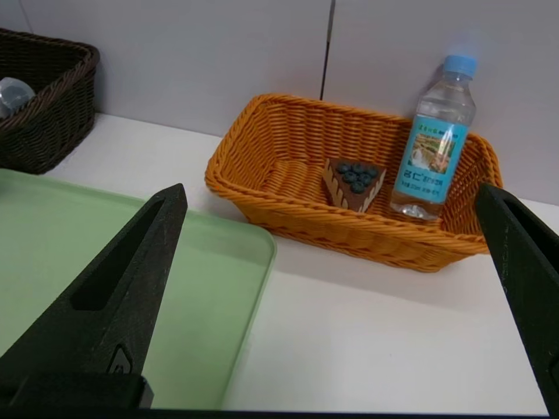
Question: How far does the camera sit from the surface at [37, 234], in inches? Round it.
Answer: 16 inches

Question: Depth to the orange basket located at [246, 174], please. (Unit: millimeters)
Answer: 437 millimeters

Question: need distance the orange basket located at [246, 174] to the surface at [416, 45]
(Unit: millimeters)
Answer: 231 millimeters

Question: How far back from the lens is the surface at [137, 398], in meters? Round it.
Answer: 0.06 meters

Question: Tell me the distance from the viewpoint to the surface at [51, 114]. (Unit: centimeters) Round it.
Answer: 45 centimeters

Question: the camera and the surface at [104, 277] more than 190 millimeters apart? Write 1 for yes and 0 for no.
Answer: 0

